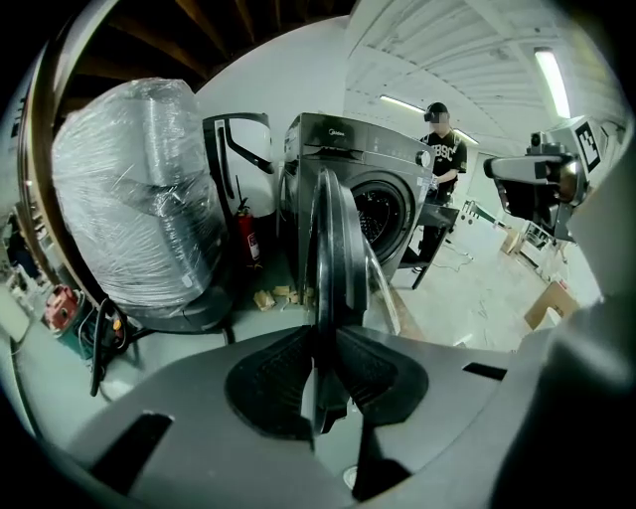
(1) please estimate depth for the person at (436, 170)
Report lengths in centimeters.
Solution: approximately 106.9 cm
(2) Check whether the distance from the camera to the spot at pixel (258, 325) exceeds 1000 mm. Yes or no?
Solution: no
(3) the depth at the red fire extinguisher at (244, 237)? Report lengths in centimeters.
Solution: approximately 83.4 cm
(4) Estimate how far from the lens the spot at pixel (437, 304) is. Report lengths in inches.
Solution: approximately 46.7 in
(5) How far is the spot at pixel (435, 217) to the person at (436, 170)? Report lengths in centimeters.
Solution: approximately 64.5 cm
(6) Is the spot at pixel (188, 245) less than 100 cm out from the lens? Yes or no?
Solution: yes
